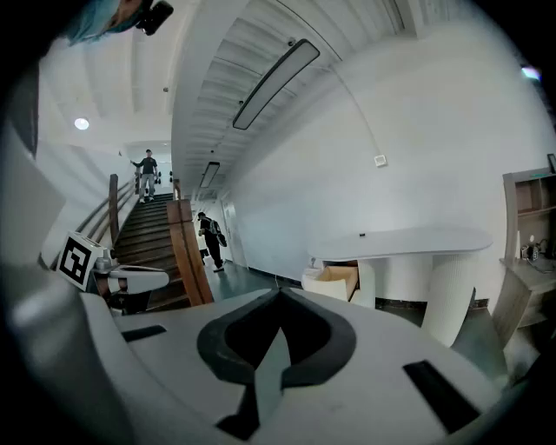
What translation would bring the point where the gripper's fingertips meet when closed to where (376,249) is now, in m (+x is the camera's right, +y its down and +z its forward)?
(0.556, 0.099, 0.524)

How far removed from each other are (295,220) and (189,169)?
2.48 meters

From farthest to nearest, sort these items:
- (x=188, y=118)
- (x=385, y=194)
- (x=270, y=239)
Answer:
(x=270, y=239)
(x=188, y=118)
(x=385, y=194)

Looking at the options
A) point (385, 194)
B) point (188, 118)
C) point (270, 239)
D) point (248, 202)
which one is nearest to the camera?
point (385, 194)

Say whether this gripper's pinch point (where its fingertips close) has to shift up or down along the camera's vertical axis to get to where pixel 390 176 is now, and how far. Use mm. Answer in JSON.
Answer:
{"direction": "up", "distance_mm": 438}

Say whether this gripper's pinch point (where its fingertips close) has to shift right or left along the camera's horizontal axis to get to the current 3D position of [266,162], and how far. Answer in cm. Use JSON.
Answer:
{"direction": "left", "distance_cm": 20.0}

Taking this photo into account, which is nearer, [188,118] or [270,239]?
[188,118]

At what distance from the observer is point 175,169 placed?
1.88 m

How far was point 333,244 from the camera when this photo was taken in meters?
0.99

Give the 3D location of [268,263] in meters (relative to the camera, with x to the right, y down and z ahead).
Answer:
(-0.192, 0.743, 2.309)

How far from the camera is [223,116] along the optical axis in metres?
1.42

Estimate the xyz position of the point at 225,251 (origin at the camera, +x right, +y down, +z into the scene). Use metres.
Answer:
(-1.727, 0.916, 3.949)

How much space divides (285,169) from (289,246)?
3.542ft

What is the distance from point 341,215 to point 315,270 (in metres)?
0.63

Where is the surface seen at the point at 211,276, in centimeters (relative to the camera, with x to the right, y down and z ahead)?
(-162.7, 129.1, 279.6)

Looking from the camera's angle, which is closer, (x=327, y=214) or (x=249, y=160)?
(x=327, y=214)

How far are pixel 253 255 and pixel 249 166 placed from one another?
5.820ft

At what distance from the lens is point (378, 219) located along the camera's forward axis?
0.98 metres

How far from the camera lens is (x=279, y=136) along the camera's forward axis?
1.65m

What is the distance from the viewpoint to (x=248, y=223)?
2584 millimetres

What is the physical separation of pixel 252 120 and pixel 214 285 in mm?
2841

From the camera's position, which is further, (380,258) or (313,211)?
(313,211)

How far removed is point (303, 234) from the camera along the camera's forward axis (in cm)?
163.2

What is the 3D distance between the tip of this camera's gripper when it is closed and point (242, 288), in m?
2.35

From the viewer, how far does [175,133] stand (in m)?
1.18

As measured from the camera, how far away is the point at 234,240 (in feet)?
10.83

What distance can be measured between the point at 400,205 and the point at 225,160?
2955 millimetres
